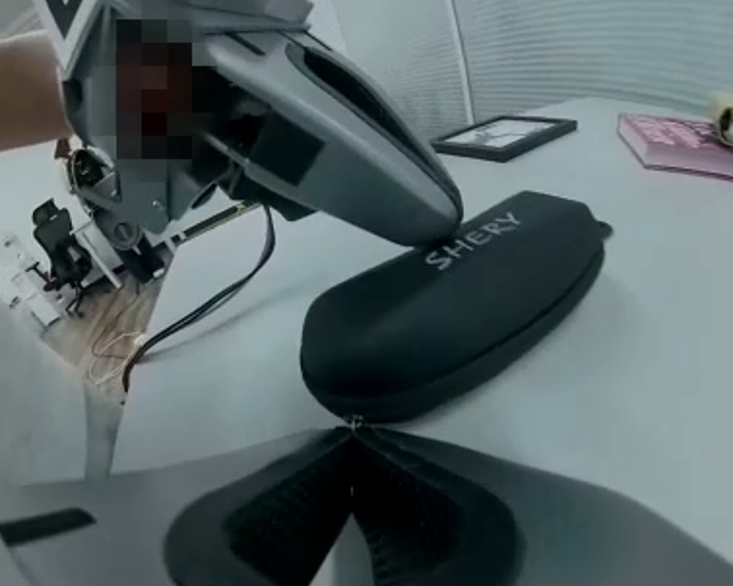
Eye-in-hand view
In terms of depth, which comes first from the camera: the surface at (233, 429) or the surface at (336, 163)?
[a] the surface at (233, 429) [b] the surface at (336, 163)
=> b
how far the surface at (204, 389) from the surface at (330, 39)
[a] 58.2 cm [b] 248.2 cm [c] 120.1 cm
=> b
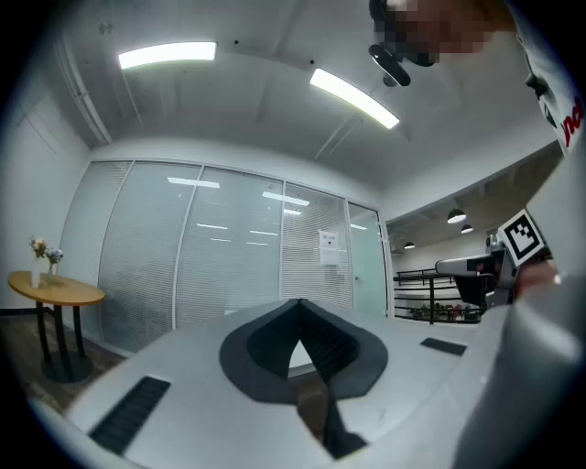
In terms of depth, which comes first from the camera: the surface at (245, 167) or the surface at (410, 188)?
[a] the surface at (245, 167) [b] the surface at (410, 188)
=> a
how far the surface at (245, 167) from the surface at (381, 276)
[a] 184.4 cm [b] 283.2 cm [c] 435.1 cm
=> b
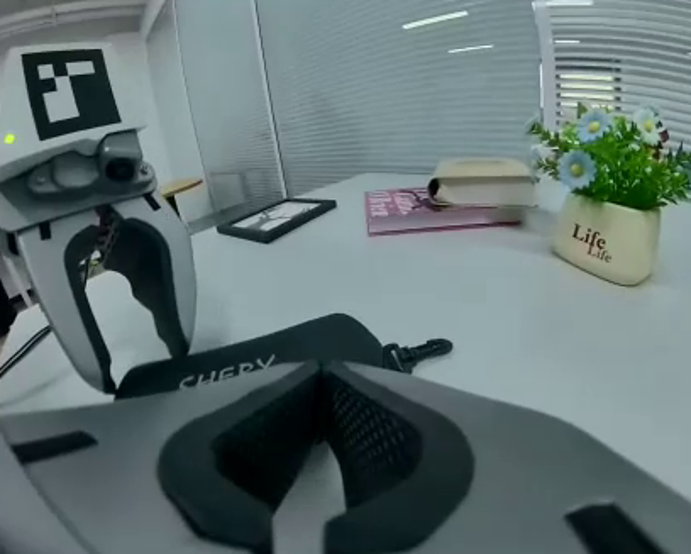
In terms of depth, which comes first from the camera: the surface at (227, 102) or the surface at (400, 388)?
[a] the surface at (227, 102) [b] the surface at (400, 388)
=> b
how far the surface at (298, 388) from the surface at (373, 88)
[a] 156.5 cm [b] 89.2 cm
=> b
